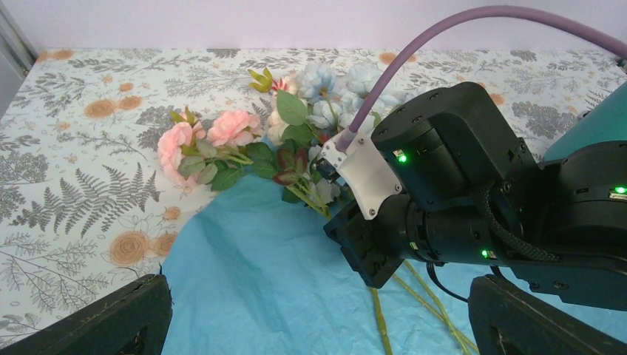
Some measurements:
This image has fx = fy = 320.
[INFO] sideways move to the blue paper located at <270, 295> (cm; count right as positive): -5.1
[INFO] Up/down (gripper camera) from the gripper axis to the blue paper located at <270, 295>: down
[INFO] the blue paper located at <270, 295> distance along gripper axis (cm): 17.9
